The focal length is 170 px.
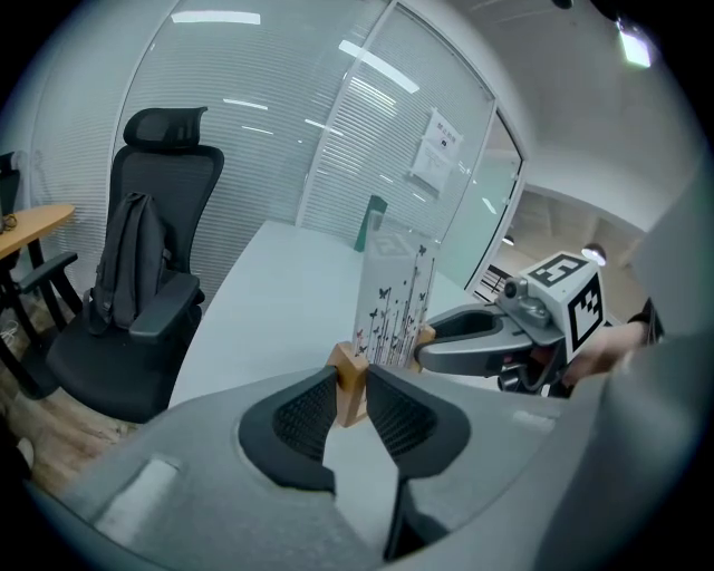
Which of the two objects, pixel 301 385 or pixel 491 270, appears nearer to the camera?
pixel 301 385

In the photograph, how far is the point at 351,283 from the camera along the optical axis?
437 millimetres

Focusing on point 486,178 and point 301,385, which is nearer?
point 301,385

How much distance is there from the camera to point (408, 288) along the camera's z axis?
4.49 inches

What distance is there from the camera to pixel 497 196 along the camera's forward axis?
51.08 inches

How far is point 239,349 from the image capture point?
0.167m

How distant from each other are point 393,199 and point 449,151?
56.1 centimetres

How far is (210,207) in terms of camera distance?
619 millimetres

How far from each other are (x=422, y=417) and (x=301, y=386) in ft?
0.209

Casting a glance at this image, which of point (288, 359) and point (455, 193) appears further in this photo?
point (455, 193)

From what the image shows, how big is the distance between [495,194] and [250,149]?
6.668 feet

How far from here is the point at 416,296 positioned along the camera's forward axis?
122mm

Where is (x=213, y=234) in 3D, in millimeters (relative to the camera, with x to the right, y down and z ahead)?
(-698, -240, 684)

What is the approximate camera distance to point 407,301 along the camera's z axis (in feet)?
0.382

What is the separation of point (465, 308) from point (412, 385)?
0.147 metres

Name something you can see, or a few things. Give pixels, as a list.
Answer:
- clear card [394, 300]
- backpack [122, 268]

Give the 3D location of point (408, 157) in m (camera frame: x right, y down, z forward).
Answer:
(0.324, -0.734, 0.829)

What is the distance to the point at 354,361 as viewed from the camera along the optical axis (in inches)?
4.16
